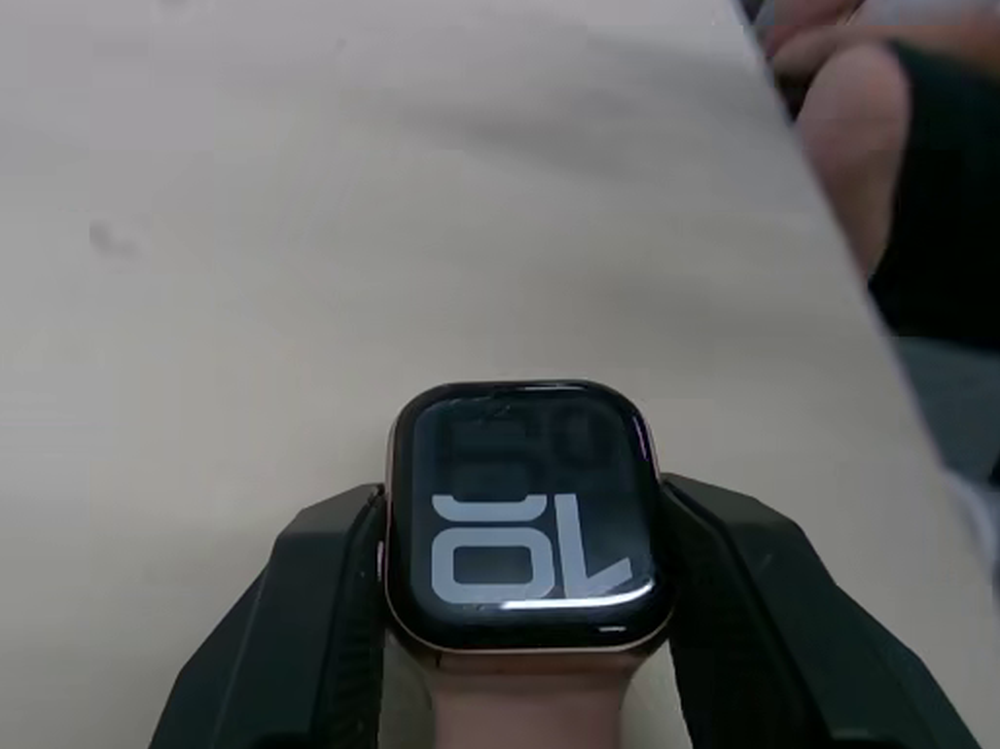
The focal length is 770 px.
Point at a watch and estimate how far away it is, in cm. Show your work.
Pixel: (526, 567)
Opposite edges: (401, 639), (662, 639)
Apparent span = 662 − 401 = 261 px
Actual span ≈ 2.9 cm
Depth = focal length × actual span / apparent span = 770 × 2.9 / 261 = 8.6 cm
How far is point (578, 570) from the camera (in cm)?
8.7
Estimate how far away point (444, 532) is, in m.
0.091
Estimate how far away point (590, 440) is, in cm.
9.8
